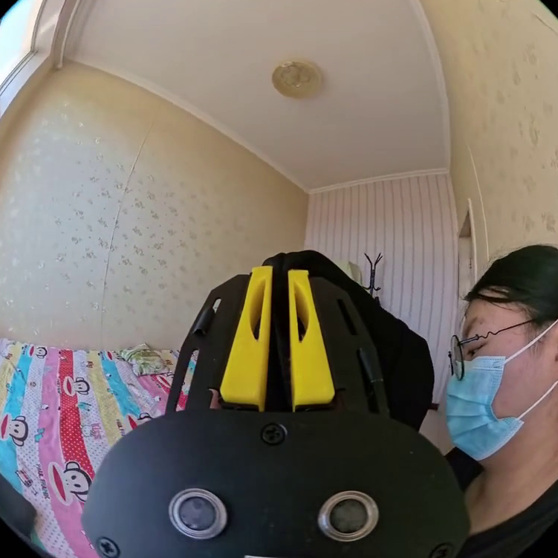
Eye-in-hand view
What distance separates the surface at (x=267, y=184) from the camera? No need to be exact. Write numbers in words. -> nine feet
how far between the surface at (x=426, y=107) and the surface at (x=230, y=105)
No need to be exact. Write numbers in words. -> seven feet
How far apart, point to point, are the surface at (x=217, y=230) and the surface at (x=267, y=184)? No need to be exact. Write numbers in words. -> four feet
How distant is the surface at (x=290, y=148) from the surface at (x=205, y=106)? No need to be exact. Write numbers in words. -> four feet
